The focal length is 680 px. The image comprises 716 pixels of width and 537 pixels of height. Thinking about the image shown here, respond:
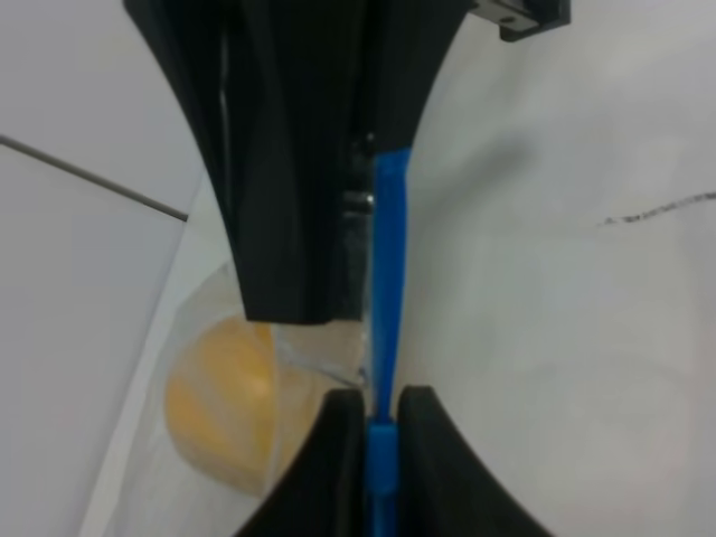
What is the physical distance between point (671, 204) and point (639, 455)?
7.2cm

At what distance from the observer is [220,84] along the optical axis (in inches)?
4.70

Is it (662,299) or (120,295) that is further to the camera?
(120,295)

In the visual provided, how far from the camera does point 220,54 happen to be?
118 mm

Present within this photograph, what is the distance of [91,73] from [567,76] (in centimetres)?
46.0

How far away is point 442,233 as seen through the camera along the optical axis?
0.287m

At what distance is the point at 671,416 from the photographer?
0.550 feet

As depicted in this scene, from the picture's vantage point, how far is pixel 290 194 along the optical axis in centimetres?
11.4

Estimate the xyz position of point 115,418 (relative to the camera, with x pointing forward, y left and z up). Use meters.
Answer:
(0.566, 0.205, -0.121)

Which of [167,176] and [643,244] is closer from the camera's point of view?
[643,244]

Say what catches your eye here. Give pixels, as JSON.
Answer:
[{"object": "strip", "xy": [389, 280]}]

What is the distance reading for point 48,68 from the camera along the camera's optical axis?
22.28 inches

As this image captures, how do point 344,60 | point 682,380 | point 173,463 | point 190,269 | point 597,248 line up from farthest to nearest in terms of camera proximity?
point 190,269
point 173,463
point 597,248
point 682,380
point 344,60

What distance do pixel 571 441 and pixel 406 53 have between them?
123 millimetres

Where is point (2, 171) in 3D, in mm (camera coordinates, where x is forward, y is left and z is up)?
(540, 285, 80)

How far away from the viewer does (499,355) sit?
0.226m

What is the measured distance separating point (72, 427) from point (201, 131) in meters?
0.494

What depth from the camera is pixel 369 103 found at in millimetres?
113
